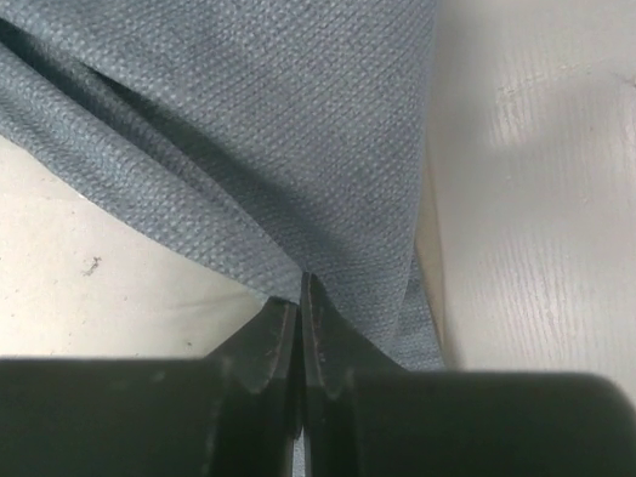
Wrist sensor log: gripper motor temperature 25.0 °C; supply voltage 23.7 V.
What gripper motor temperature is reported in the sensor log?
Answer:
25.0 °C
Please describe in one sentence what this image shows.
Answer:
A close view from above shows a dark gripper with its tips at a fold of grey-blue textured fabric, which lies on a pale, scuffed surface.
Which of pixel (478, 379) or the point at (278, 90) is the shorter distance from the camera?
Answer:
Pixel (478, 379).
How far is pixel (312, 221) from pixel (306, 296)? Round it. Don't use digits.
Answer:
Two inches.
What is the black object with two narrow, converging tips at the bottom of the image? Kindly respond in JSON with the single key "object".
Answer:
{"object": "robot gripper"}
